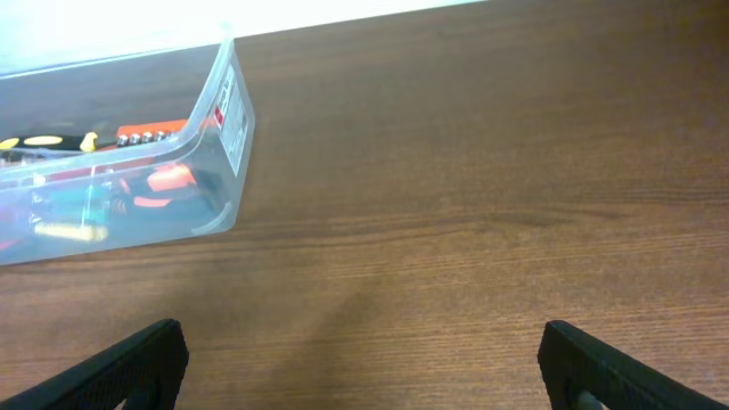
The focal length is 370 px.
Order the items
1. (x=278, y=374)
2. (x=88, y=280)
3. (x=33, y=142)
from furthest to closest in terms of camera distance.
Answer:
(x=33, y=142)
(x=88, y=280)
(x=278, y=374)

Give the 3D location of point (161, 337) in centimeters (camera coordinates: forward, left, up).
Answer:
(8.4, 4.6, -3.1)

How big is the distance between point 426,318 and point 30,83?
693 millimetres

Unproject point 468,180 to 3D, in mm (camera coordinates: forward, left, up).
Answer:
(306, -89, 19)

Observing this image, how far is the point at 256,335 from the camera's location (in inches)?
9.37

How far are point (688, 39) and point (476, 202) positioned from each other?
34.7 cm

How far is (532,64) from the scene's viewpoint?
0.413m

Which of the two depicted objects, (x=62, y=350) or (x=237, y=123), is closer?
(x=62, y=350)

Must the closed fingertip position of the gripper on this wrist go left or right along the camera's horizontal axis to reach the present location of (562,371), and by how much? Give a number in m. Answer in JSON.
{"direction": "right", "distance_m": 0.047}

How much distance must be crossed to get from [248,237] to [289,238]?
35mm

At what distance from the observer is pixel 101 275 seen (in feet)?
0.947

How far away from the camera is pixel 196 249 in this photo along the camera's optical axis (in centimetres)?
29.3

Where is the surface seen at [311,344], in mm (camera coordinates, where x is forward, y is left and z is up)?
(230, 31, -88)

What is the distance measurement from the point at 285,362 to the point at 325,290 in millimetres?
52

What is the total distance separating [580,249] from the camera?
0.818 feet

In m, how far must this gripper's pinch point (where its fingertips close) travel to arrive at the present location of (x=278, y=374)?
0.150

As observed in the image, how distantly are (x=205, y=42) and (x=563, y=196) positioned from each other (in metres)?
0.561

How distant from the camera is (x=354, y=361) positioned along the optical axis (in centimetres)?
21.9

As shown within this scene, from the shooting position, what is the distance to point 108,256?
0.301 m

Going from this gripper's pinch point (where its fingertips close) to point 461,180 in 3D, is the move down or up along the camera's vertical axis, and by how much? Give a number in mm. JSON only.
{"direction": "up", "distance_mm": 54}

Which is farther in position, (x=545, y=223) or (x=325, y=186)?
(x=325, y=186)

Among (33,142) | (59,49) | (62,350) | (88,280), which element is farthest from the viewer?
(59,49)

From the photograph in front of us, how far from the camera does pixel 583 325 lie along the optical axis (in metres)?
0.216

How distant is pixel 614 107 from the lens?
344 millimetres

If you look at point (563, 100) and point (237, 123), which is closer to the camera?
point (237, 123)

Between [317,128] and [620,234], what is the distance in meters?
0.278

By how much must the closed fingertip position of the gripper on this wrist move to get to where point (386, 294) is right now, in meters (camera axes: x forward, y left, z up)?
(0.151, -0.017, -0.026)
